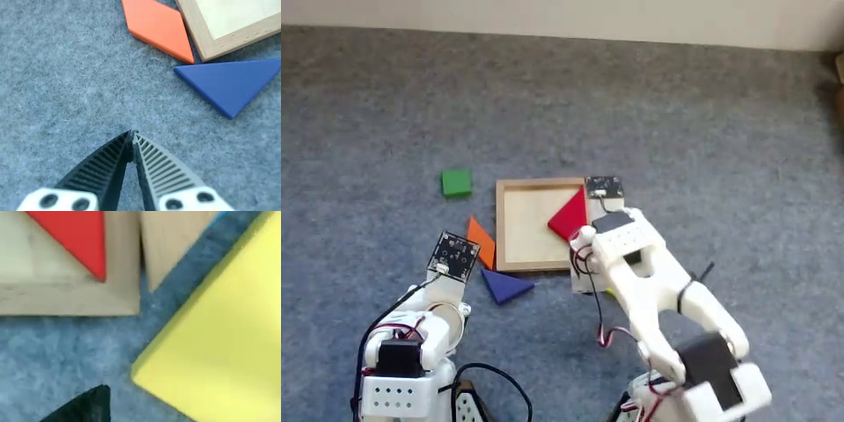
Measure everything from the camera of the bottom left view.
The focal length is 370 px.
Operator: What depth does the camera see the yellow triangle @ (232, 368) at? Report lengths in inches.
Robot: 4.5 in
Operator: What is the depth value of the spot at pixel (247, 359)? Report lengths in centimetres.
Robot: 11.3 cm
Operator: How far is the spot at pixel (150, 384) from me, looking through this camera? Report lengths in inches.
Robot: 4.6 in
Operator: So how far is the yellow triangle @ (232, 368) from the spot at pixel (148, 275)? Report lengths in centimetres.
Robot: 3.9 cm
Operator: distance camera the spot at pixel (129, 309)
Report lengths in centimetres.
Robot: 10.8 cm
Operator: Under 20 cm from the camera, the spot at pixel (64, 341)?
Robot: yes
